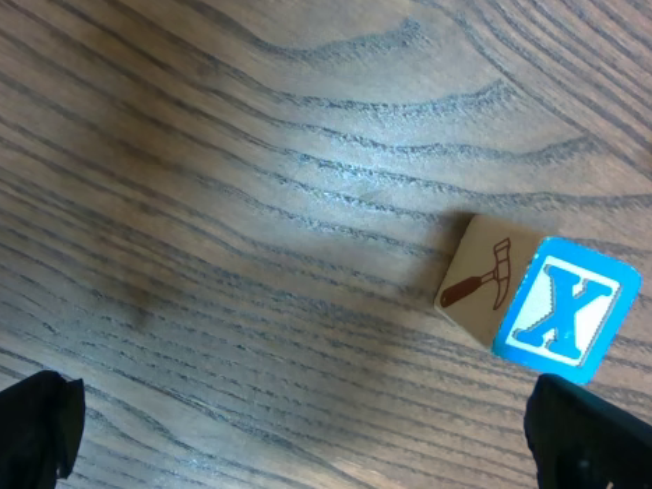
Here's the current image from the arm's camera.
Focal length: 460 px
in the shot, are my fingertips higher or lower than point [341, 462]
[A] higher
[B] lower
A
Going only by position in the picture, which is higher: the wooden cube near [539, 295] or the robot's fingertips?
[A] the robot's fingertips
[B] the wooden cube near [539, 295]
B
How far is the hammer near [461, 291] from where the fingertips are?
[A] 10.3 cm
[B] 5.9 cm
B
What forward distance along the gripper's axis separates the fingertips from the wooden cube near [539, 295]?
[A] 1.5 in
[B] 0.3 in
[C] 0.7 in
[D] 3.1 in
C
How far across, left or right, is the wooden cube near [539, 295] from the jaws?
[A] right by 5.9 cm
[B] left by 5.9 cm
A
